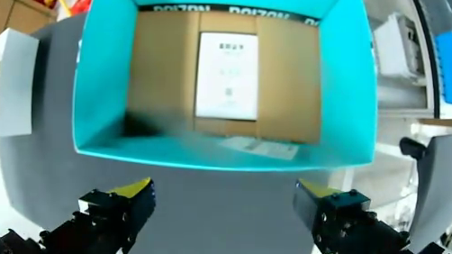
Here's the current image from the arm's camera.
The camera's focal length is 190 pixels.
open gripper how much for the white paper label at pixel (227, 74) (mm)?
112 mm.
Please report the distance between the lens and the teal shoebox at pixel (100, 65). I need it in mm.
240 mm.
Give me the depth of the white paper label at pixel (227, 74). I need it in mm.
348 mm.
